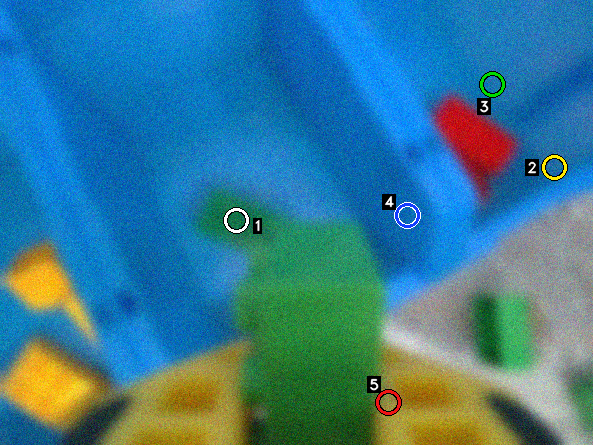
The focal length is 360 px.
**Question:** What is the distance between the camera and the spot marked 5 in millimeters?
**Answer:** 61

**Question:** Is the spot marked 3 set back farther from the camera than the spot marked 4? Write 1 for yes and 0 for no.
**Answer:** 1

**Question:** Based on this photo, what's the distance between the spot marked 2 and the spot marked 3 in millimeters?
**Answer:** 82

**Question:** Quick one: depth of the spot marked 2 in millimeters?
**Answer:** 269

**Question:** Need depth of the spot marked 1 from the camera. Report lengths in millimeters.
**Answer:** 244

